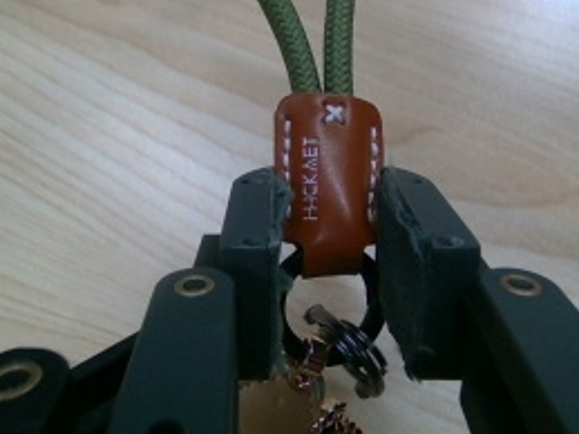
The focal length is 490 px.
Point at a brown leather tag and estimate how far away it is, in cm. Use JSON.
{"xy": [327, 124], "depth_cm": 9.5}
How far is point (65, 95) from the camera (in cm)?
18.0
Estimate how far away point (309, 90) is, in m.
0.103
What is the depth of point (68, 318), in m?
0.145
